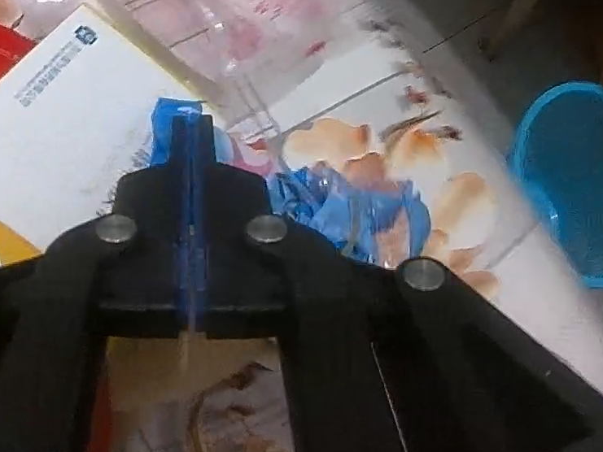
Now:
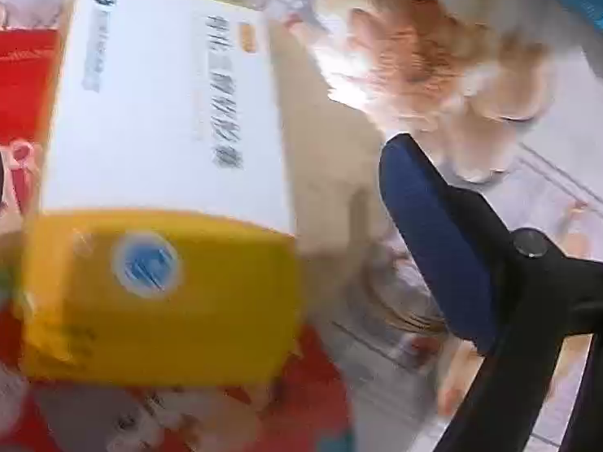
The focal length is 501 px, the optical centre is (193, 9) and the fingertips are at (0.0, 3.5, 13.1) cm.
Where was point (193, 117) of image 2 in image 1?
[95, 175]
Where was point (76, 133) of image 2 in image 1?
out of view
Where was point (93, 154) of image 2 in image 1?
out of view
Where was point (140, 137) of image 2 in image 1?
[35, 165]
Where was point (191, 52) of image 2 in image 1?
[133, 123]
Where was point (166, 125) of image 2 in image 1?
[65, 168]
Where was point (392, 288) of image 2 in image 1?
[215, 434]
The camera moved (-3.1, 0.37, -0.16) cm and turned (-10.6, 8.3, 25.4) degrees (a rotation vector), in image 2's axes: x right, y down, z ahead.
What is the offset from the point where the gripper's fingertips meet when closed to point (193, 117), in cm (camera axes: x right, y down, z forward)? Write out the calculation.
Match in image 1: (95, 175)
Lens distortion: small
With the camera's turn undone = (95, 175) rotated by (10.6, -8.3, -25.4) degrees = (87, 123)
Parallax in x = 87 - 193 = -106 px
Pixels from centre = 87 - 193 = -106 px
Depth = (focal length * move right - pixels from centre * move ahead) / parallax = (501 * (-3.1) - (-106) * (-0.16)) / (-106) = (-1553.1 - 16.96) / (-106) = -1570.06 / (-106) = 14.8 cm
Right of the camera = (x - centre x) * depth / focal length = (193 - 193) * 14.8 / 501 = 0.0 cm
Down from the camera = (y - centre y) * depth / focal length = (117 - 9) * 14.8 / 501 = 3.2 cm
Offset = (right, down, depth) - fingertips = (0.0, 3.2, 14.8) - (0.0, 3.5, 13.1) = (0.0, -0.3, 1.7) cm
Between the fingers? no
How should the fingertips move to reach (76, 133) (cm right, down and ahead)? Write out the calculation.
Match in image 1: out of view, so can't triangulate
Estimated depth ~ 12.6 cm
Right of the camera ~ -3.1 cm
Down from the camera ~ 3.2 cm
Offset = (right, down, depth) - fingertips = (-3.1, 3.2, 12.6) - (0.0, 3.5, 13.1) = (-3.1, -0.3, -0.5) cm
Between the fingers? maybe
